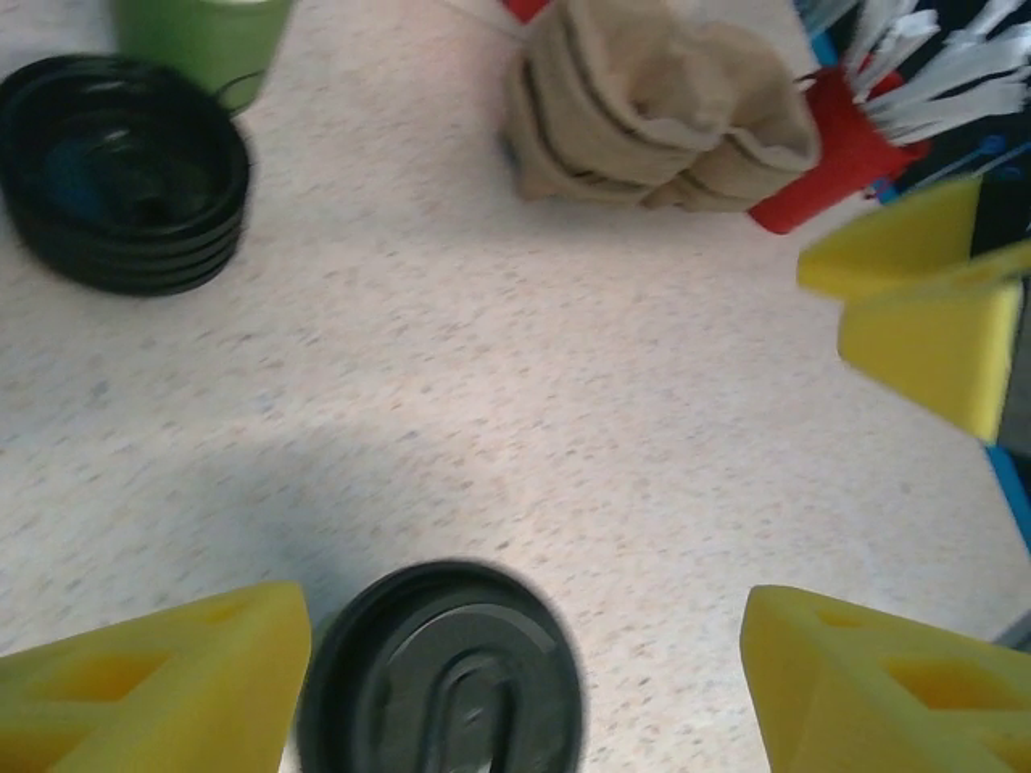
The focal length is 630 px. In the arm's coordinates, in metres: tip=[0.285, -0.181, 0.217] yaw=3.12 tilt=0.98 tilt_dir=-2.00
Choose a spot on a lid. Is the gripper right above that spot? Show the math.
Lid: pixel (445, 672)
Spot straight below the gripper: (349, 626)
Gap right in the picture ≈ 0.026 m
Gap up in the picture ≈ -0.011 m
Picture right, in the arm's axes = (cos(yaw), sin(yaw)) = (cos(3.12), sin(3.12)) = (-1.000, 0.022)
Picture up, in the arm's axes = (-sin(yaw), cos(yaw)) = (-0.022, -1.000)
Move = gap right * picture right + gap up * picture up = 0.026 * (-1.000, 0.022) + (-0.011) * (-0.022, -1.000) = (-0.026, 0.012) m
New position = tip + move = (0.285, -0.181) + (-0.026, 0.012) = (0.259, -0.169) m
Length of the move = sqrt((-0.026)^2 + 0.012^2) = 0.029 m
Lined up (within 0.02 m)? 0.029 >= 0.02, so no
